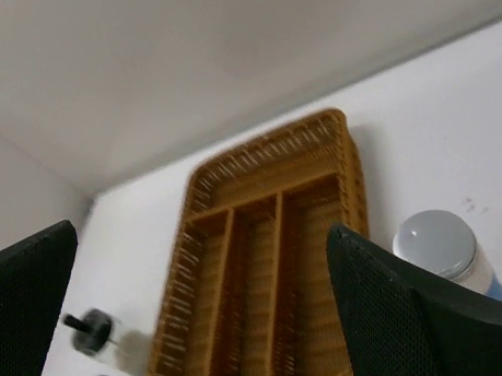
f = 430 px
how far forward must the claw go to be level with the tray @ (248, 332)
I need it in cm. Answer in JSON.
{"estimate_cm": 12}
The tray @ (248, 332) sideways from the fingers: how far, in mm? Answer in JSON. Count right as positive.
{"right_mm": 47}
